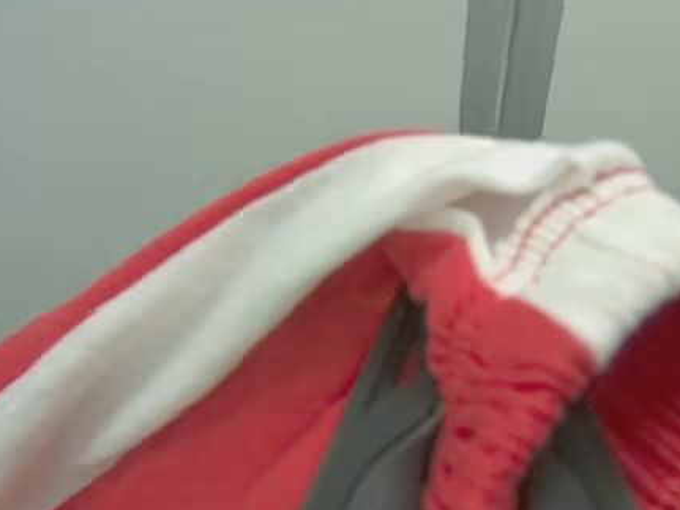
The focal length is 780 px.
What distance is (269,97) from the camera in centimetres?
60.5

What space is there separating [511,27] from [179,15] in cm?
25.1

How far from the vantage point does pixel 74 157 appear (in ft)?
2.026

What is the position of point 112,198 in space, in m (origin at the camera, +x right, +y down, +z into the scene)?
(-0.178, -0.046, 0.640)

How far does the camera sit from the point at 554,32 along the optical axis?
601mm

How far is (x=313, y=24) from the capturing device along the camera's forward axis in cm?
57.8

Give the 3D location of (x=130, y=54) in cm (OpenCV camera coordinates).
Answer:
(-14.9, -14.5, 57.8)

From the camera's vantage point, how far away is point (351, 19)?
1.894 ft

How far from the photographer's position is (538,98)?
2.071ft

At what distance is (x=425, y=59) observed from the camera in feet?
1.972

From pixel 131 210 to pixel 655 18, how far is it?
454 mm

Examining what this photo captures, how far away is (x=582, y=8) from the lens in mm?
593

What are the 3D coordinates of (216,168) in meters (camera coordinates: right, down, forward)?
(-0.096, -0.070, 0.633)

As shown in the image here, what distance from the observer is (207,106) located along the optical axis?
605mm

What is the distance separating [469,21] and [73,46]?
290 millimetres
